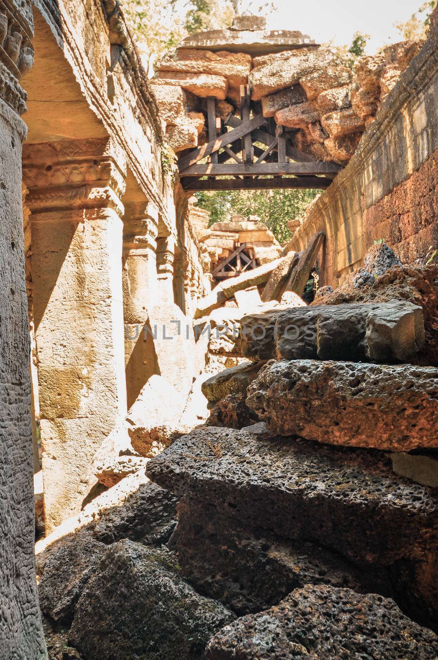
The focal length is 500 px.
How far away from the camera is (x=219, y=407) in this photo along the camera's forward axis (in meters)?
3.08

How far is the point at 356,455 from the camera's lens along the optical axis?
1.97 metres

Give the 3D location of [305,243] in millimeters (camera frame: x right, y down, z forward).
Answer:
(2074, -2069, 11938)

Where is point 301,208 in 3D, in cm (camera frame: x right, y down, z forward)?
(341, -504, 2050)

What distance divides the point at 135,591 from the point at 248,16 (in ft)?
31.6

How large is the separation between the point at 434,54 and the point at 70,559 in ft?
15.7

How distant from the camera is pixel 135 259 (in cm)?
634

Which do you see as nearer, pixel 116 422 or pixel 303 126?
pixel 116 422

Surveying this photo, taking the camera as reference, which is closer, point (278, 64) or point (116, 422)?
point (116, 422)

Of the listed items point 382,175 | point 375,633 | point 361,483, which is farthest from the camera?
point 382,175

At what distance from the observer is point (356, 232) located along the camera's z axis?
25.3 ft

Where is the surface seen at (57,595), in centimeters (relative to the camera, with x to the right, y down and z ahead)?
(-71, 116, 218)

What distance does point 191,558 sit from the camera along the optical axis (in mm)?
2031

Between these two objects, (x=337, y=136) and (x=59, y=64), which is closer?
(x=59, y=64)

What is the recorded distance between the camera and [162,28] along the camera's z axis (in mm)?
15086

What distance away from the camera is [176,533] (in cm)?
224

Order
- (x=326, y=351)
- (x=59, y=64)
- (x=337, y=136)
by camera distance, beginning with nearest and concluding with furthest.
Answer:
(x=326, y=351) < (x=59, y=64) < (x=337, y=136)

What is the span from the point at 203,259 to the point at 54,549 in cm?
1398

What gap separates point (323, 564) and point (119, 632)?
78 centimetres

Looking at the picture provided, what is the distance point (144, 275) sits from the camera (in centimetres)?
634

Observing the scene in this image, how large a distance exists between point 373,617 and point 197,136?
27.0 feet

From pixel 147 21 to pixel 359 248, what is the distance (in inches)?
458

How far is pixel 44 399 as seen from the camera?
4387mm
